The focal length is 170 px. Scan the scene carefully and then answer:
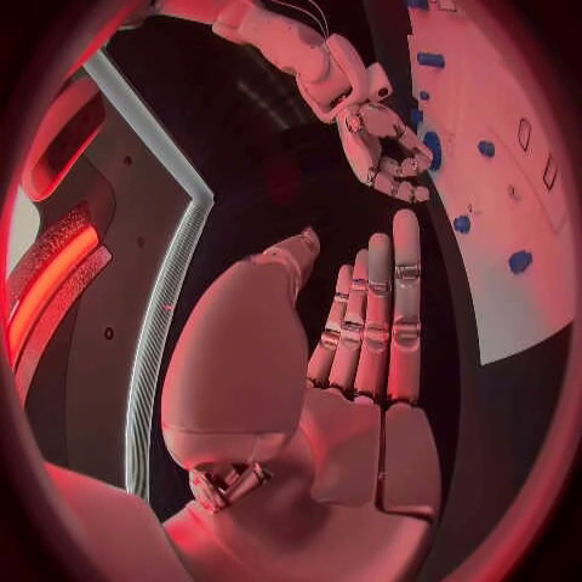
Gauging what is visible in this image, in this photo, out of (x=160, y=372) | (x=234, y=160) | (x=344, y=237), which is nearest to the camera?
(x=344, y=237)

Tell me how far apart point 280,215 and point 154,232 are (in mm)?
1047

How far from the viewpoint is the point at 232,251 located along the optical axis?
0.98 meters

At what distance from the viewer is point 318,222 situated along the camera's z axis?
729 millimetres

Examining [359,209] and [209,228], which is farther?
[209,228]

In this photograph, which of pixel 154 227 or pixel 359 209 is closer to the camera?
pixel 359 209

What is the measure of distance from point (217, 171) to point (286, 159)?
2.486 feet

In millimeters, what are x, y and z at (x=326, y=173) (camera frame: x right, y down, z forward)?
(181, -529, 807)

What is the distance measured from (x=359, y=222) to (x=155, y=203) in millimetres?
1521

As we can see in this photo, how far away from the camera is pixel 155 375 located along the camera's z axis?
2.899 feet

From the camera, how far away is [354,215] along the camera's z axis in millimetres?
645

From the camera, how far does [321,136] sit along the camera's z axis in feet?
3.12

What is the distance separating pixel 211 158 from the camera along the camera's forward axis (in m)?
1.22

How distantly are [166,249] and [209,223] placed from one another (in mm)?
413

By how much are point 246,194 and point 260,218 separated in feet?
1.12

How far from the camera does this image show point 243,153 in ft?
3.81

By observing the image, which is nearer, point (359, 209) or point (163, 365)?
point (359, 209)

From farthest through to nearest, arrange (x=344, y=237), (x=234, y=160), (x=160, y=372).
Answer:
1. (x=234, y=160)
2. (x=160, y=372)
3. (x=344, y=237)

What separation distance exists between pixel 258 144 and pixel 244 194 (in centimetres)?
35.8

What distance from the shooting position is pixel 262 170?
1.16 meters

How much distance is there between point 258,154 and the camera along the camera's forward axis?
115.0cm

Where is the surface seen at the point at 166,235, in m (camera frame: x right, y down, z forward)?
(-1.054, -0.378, 1.079)

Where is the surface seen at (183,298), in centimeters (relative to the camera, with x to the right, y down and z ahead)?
(-85.3, 3.7, 109.4)
